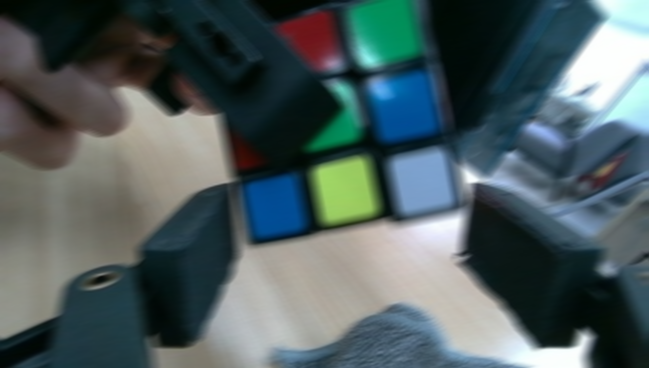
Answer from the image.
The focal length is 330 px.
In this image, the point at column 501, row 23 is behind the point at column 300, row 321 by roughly 1.00 metres.
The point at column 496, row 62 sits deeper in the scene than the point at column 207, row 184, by 0.98 metres.
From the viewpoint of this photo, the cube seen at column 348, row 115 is 0.07 metres away.
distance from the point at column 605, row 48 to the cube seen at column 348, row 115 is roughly 4.81 metres
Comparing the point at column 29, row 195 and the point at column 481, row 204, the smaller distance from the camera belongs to the point at column 481, row 204.
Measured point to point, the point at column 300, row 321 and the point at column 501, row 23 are 1.37 metres apart.
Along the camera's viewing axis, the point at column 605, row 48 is 3.53 metres out.
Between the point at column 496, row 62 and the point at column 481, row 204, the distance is 1.36 metres.
